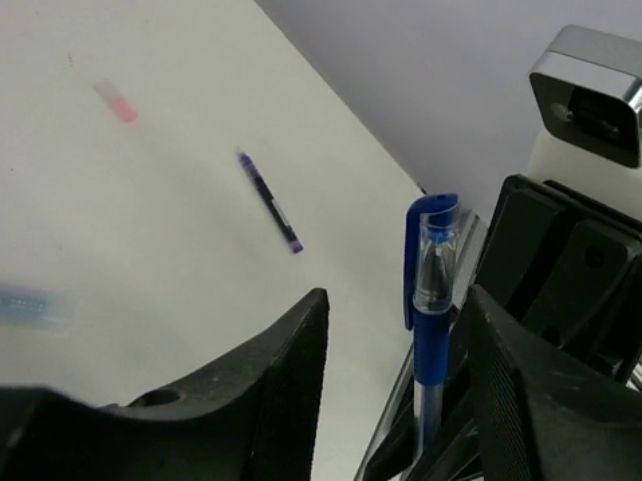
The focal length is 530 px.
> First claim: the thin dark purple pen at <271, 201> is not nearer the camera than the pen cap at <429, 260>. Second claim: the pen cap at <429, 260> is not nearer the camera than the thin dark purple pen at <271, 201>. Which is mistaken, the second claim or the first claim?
the second claim
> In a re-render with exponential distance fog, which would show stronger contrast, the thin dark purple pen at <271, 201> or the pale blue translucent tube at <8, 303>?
the pale blue translucent tube
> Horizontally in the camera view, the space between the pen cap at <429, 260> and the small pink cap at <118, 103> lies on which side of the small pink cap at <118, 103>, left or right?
right
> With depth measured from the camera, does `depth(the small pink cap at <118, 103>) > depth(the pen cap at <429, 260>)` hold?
yes
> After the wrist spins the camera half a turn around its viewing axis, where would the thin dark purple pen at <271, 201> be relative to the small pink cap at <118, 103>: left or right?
left
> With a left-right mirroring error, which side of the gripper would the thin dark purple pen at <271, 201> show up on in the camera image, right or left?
right
